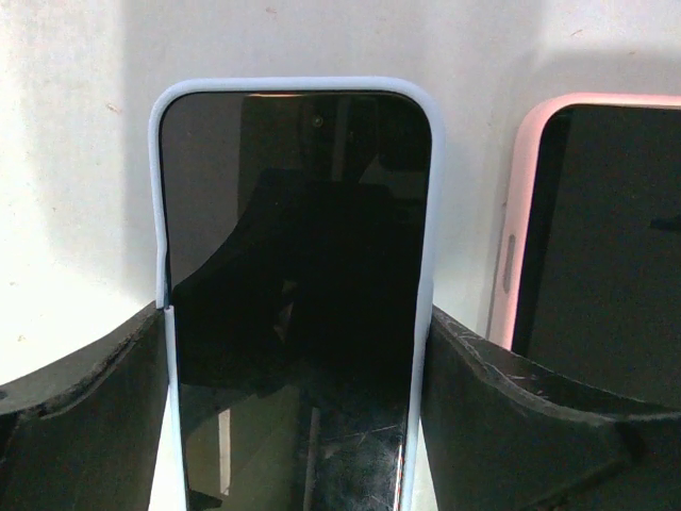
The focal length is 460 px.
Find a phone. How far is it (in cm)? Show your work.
Location: (297, 160)
Edges: (158, 294), (431, 294)
Size in the image = 431 - 158 = 273 px
Physical size ≈ 8.0 cm
Distance from the camera = focal length · physical size / size in the image = 460 · 8.0 / 273 = 13.5 cm
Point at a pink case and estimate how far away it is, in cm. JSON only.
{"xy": [538, 116], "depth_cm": 13.8}
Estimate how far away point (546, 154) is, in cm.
13.8
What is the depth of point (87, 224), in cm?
14.4
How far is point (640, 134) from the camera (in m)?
0.138
